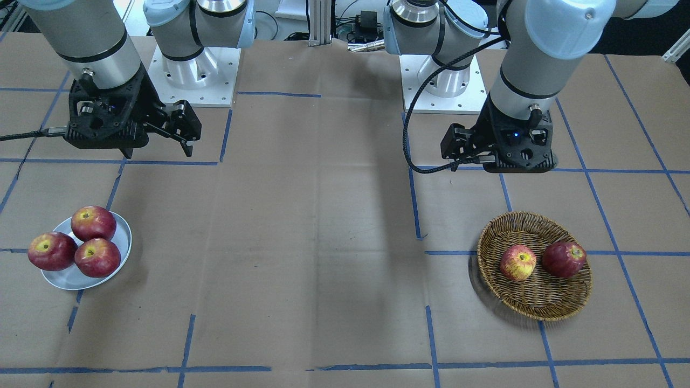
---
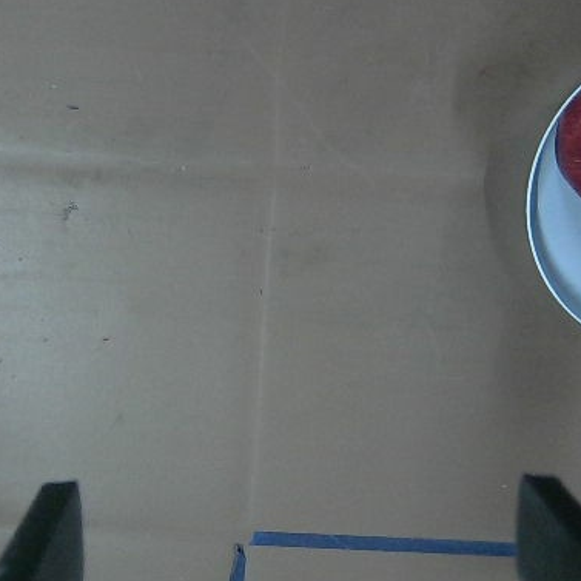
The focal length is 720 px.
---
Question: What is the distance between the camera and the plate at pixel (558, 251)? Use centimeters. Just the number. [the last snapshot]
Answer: 42.2

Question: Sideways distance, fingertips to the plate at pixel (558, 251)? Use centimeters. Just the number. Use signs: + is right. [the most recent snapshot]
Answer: 17.2

